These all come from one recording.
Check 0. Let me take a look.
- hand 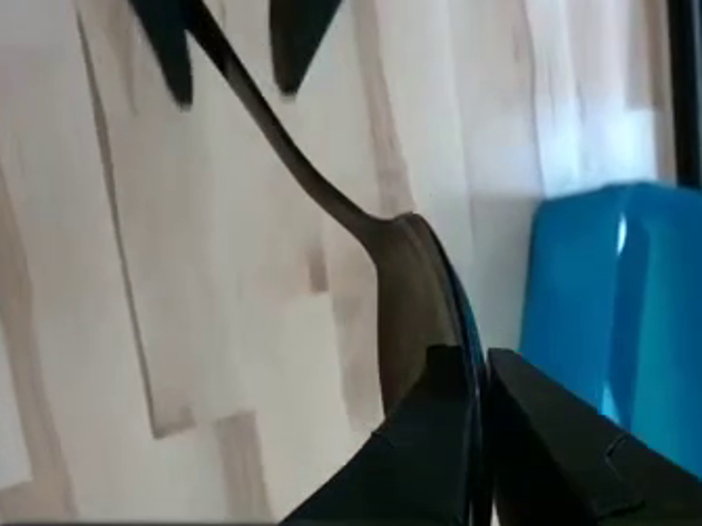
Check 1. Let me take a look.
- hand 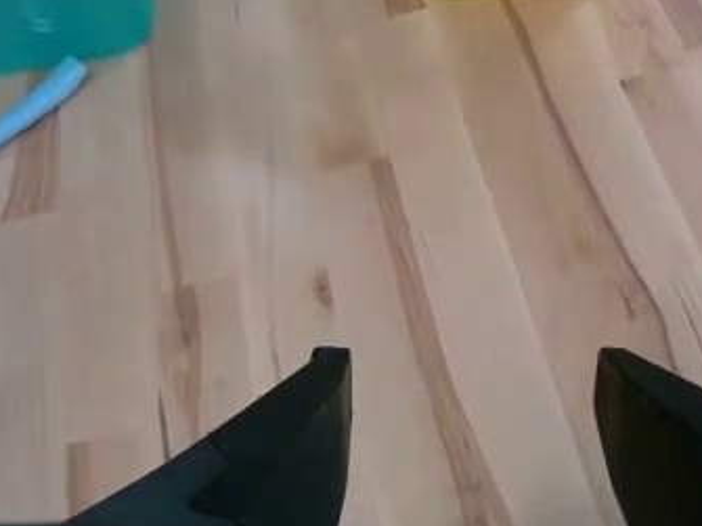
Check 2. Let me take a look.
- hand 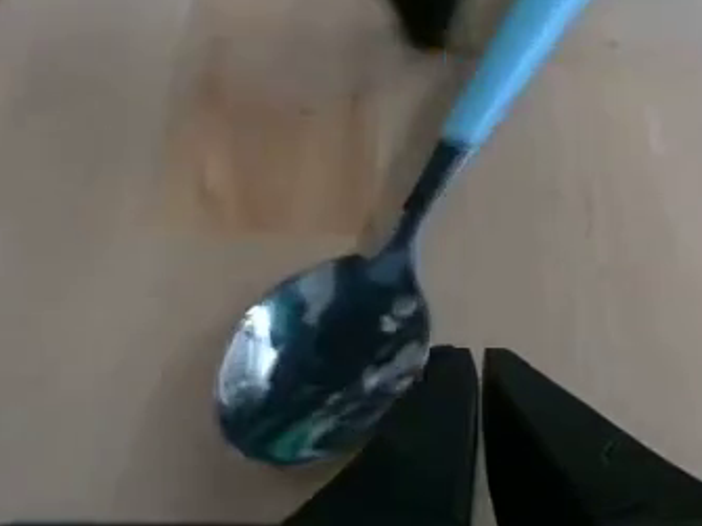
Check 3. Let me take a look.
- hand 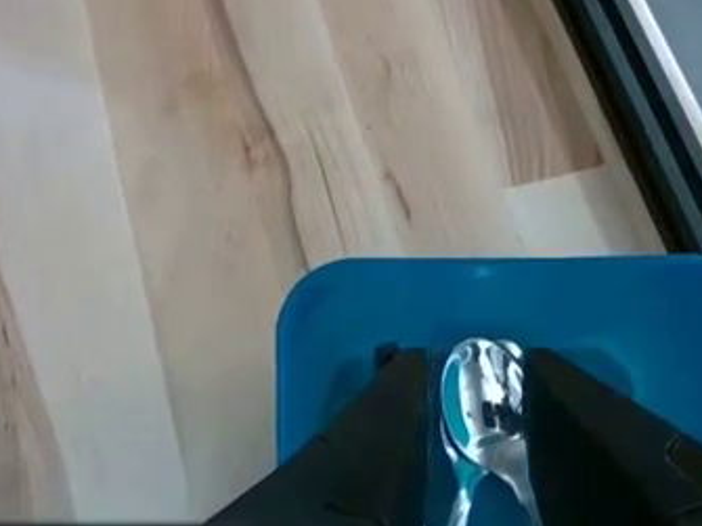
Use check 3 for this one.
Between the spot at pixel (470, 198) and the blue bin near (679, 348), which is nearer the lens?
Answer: The blue bin near (679, 348) is the nearer one.
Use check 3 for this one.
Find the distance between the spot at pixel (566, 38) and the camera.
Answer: It's about 27.6 cm away.
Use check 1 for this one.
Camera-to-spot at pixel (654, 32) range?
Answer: Roughly 36.8 cm from the viewpoint.
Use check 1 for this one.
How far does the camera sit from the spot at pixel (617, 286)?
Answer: Around 30.9 cm.
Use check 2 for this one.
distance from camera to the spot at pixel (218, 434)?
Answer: The spot at pixel (218, 434) sits about 10.9 cm away.
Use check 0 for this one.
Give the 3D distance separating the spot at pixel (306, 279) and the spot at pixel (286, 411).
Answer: approx 6.0 cm
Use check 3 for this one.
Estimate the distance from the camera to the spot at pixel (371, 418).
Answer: It's about 7.9 cm away.
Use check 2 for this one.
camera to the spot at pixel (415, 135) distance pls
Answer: I'd say 14.0 cm.
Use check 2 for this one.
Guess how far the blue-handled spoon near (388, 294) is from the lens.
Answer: About 11.4 cm from the camera.
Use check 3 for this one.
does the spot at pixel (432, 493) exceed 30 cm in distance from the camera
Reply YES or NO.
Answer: NO
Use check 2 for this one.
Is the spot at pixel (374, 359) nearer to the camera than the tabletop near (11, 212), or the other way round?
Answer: The closer one is the spot at pixel (374, 359).
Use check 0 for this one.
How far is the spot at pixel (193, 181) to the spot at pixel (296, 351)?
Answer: Around 8.7 cm.
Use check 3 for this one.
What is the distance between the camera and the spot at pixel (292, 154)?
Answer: The camera is 25.5 cm from the spot at pixel (292, 154).
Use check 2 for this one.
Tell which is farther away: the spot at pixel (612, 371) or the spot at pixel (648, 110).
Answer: The spot at pixel (648, 110) is more distant.
